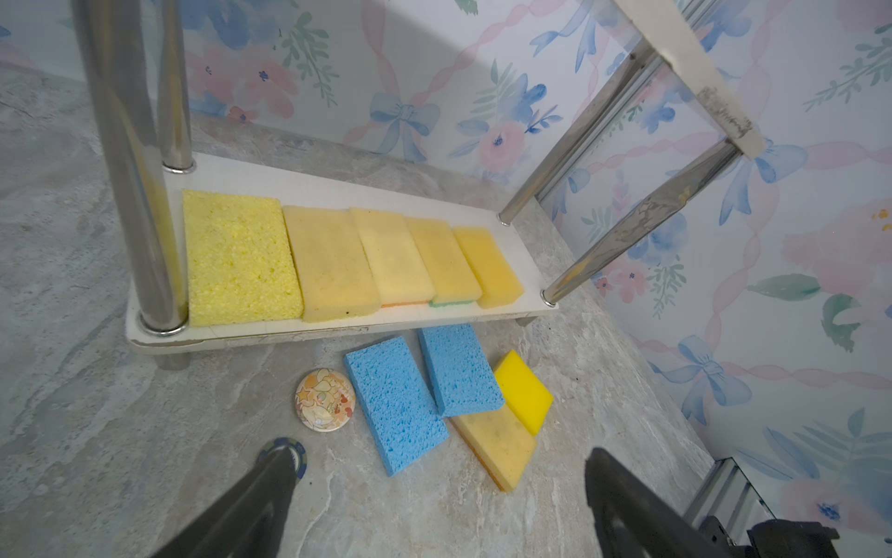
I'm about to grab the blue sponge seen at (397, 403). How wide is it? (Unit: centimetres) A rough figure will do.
About 8 centimetres.
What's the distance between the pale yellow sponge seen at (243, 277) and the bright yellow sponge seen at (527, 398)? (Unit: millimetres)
Around 352 millimetres.
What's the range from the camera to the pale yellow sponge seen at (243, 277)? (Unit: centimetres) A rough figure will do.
The pale yellow sponge seen at (243, 277) sits about 25 centimetres away.
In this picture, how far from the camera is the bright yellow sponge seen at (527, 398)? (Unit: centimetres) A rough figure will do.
Looks like 42 centimetres.
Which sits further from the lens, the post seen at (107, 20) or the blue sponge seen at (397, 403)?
That's the blue sponge.
